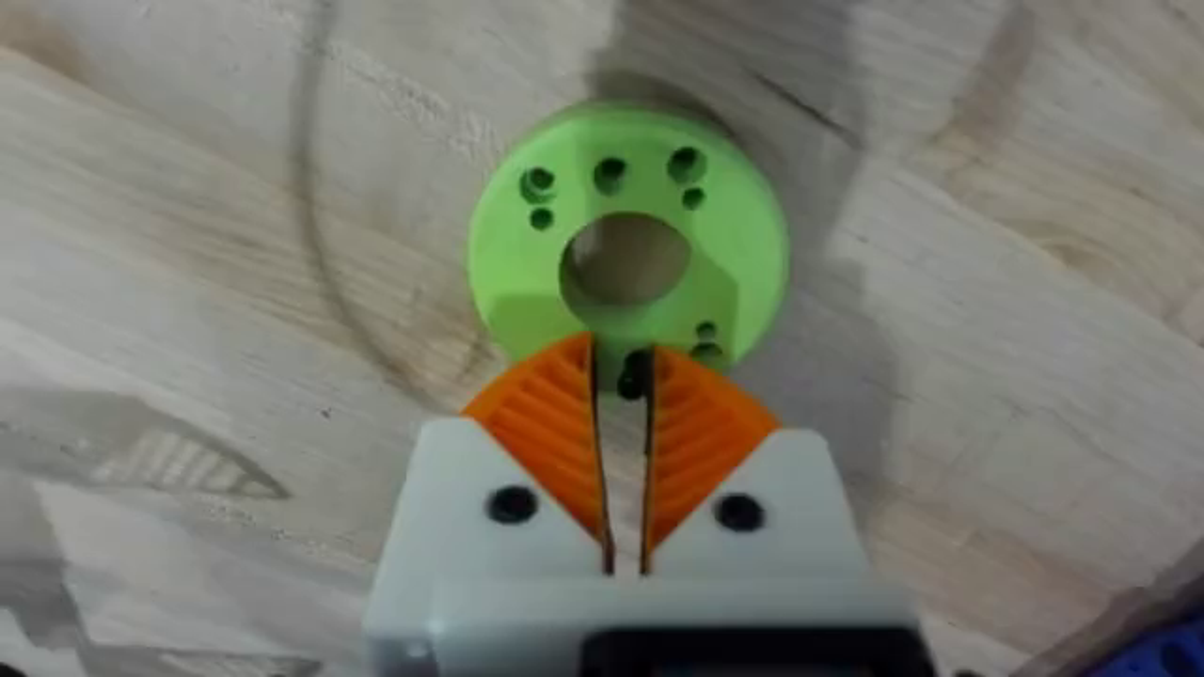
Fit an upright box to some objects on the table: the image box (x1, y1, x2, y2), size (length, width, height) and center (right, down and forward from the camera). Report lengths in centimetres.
green plastic ring: [468, 103, 788, 389]; [8.4, 7.3, 2.2]; [0.8, -2.8, 19.2] cm

